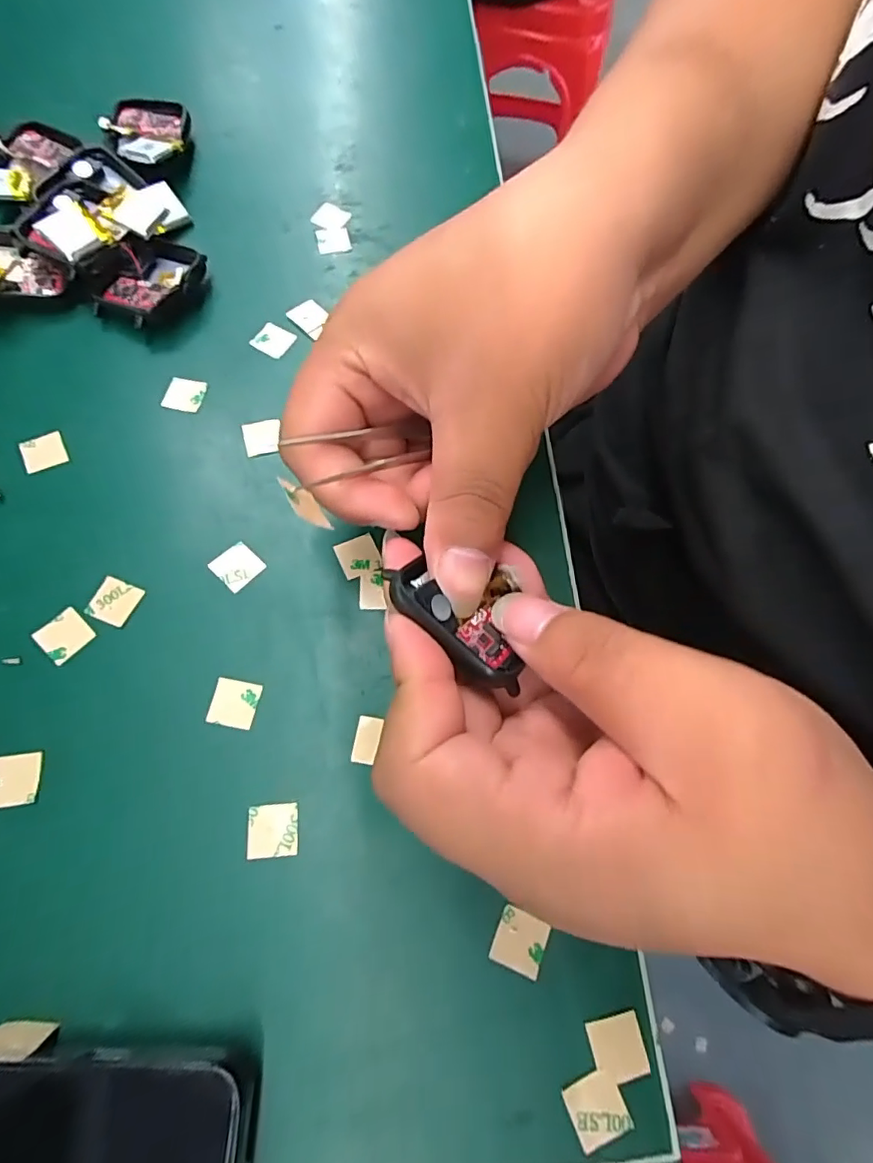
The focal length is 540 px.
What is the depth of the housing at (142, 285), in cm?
23.4
